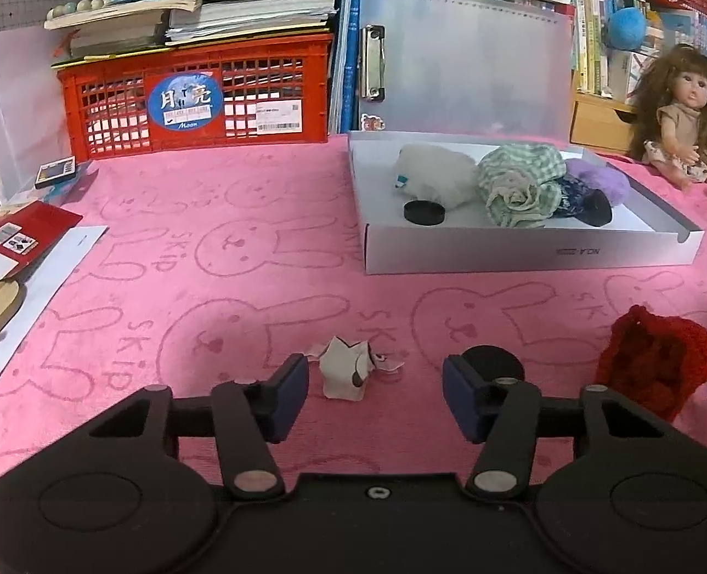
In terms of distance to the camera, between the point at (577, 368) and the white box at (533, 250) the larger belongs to the white box at (533, 250).
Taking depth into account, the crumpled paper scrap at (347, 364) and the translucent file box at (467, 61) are 47.6 cm apart.
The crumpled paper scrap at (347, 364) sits 17.4 cm from the camera.
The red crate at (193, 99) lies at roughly 46.5 cm from the camera.
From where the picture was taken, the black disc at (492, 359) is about 18.5 cm away.
